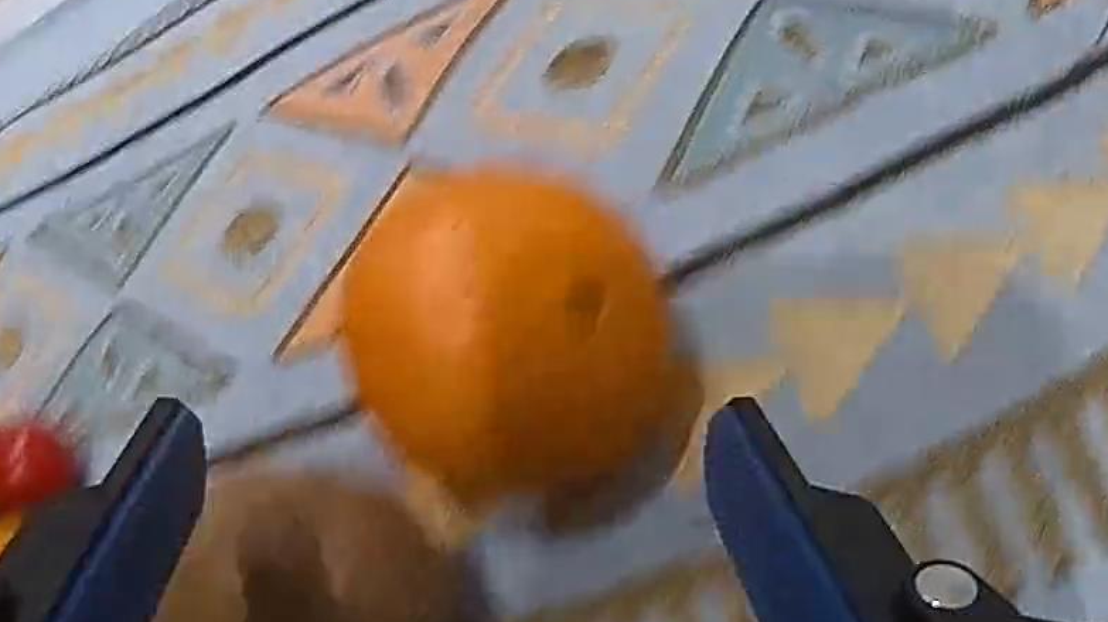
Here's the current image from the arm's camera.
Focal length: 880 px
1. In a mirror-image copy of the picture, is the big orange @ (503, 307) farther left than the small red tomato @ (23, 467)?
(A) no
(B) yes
(B)
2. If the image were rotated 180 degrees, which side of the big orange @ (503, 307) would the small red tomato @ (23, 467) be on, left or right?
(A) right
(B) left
(A)
